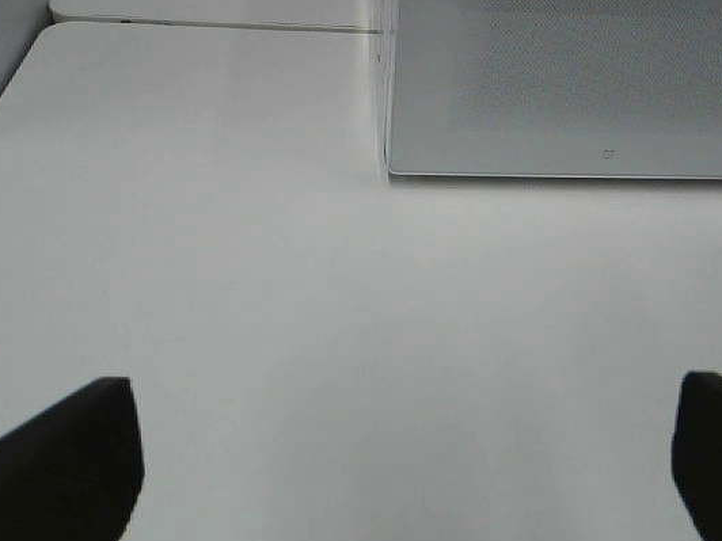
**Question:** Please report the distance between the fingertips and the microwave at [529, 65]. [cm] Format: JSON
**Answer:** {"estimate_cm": 37.5}

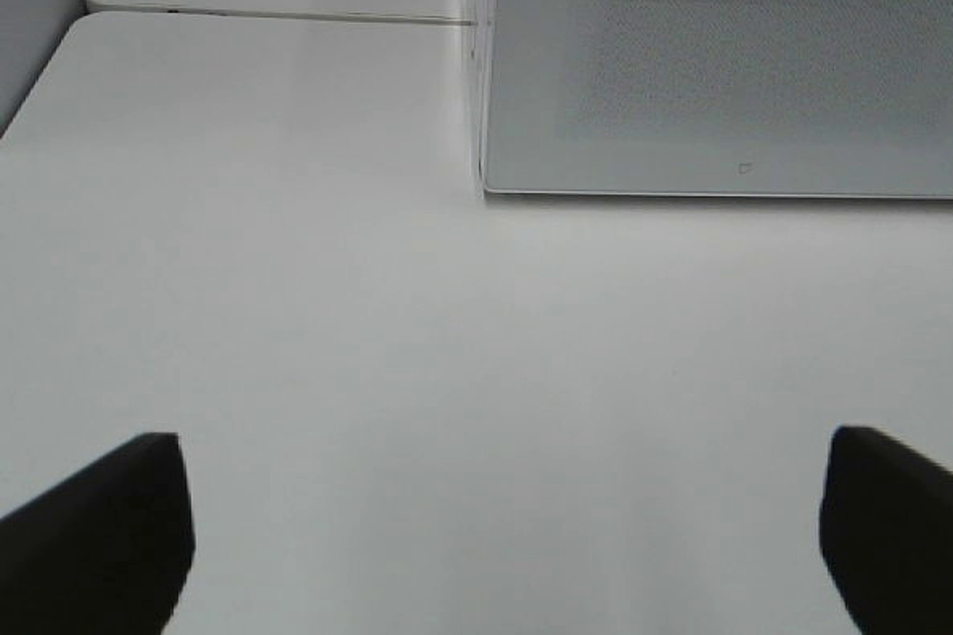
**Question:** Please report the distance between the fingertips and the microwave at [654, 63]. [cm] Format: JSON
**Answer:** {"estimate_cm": 37.6}

